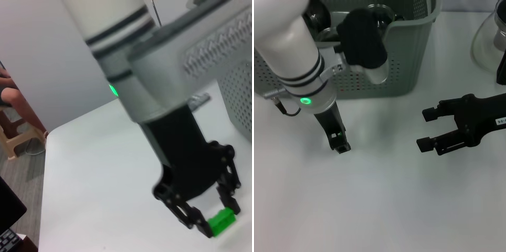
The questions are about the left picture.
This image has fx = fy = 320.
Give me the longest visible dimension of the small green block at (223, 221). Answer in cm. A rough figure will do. 3 centimetres.
